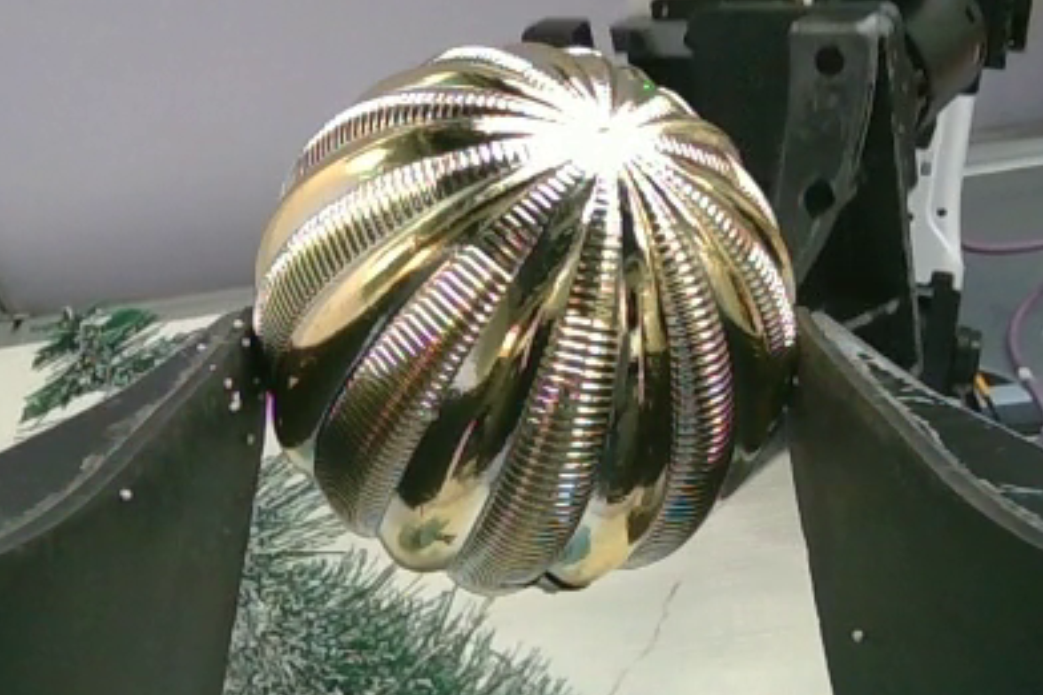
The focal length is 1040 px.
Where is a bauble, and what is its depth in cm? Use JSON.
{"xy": [530, 312], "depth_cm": 12.7}
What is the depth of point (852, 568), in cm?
11.6
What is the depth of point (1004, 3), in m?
0.377
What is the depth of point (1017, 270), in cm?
79.6
